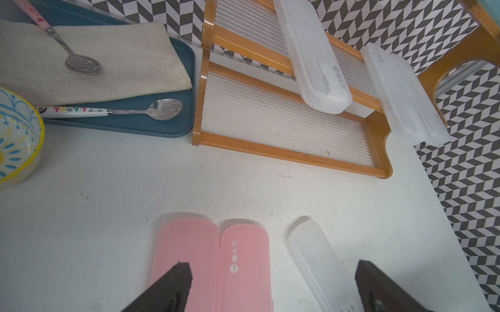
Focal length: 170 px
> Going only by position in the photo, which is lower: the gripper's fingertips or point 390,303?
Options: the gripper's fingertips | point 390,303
point 390,303
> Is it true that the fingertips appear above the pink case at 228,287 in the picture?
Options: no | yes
yes
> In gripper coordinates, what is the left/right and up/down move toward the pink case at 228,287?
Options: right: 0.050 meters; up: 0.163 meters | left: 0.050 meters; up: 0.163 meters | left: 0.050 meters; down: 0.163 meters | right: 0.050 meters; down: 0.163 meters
left: 0.050 meters; down: 0.163 meters
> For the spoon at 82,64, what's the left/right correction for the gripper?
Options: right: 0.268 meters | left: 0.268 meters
left: 0.268 meters
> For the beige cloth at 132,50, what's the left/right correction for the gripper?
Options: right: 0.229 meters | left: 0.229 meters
left: 0.229 meters
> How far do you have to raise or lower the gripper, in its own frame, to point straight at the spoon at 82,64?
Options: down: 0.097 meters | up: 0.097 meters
up: 0.097 meters
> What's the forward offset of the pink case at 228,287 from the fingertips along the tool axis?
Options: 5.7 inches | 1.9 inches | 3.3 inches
3.3 inches
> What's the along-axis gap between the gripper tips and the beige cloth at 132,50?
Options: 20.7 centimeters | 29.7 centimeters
29.7 centimeters
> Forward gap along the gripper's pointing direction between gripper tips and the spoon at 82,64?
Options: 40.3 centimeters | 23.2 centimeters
23.2 centimeters
